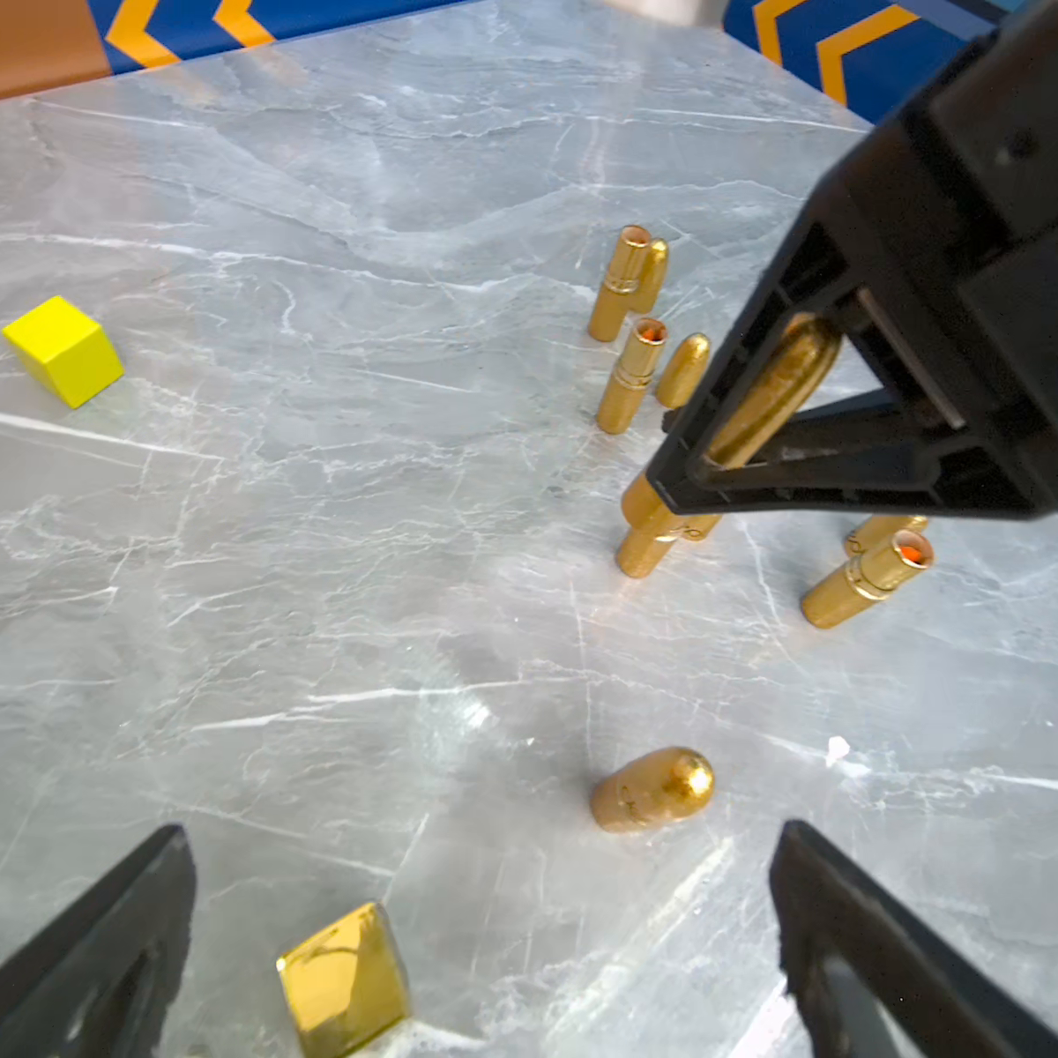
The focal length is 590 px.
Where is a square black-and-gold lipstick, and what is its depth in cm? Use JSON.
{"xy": [345, 977], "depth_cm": 13.0}
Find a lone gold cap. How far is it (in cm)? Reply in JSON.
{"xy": [652, 790], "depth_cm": 17.3}
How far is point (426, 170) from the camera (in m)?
0.41
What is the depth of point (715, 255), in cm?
40.0
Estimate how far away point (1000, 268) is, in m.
0.08
